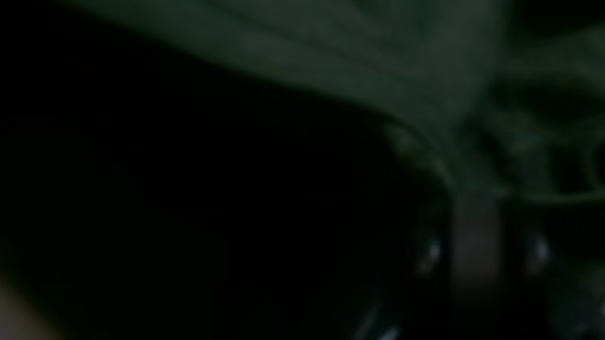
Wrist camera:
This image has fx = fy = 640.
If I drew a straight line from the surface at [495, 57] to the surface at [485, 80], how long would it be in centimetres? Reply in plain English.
I get 0.8 cm.
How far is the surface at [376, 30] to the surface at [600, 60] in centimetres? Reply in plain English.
Roughly 6.5 cm in a straight line.
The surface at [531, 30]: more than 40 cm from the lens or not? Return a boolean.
False
